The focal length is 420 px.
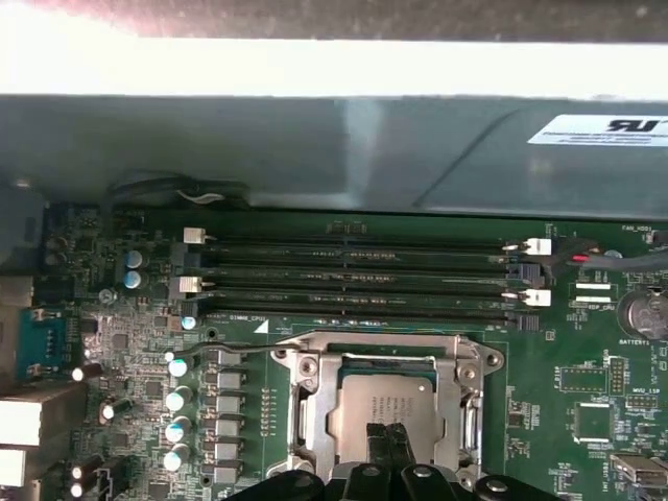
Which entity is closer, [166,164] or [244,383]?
[166,164]

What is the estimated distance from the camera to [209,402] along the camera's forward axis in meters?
0.19

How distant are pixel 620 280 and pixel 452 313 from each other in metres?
0.08

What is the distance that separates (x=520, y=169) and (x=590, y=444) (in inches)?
5.55

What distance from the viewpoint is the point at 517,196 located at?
149mm

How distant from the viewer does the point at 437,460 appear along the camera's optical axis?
0.17 metres

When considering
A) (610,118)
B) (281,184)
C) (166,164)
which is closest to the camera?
(610,118)

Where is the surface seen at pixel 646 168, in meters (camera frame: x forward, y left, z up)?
(0.104, -0.079, 0.022)

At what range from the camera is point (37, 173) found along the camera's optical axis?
0.14 metres

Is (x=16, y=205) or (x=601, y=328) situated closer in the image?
(x=16, y=205)

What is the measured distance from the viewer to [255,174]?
0.14 m

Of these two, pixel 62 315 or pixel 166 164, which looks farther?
pixel 62 315

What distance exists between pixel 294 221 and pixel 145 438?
0.12 m

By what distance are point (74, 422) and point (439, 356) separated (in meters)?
0.16

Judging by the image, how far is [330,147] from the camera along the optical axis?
4.17 inches

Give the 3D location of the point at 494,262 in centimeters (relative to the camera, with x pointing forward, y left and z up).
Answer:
(18.2, -7.0, -0.3)

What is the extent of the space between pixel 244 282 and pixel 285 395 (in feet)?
0.18

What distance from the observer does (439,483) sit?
0.10m

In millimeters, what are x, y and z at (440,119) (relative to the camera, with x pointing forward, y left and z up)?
(78, -20, 26)

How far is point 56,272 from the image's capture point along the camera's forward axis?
18.8 centimetres

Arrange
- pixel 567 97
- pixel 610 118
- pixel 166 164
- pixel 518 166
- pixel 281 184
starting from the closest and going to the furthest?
1. pixel 567 97
2. pixel 610 118
3. pixel 518 166
4. pixel 166 164
5. pixel 281 184

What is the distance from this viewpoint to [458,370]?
0.18m

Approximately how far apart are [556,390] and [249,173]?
159mm
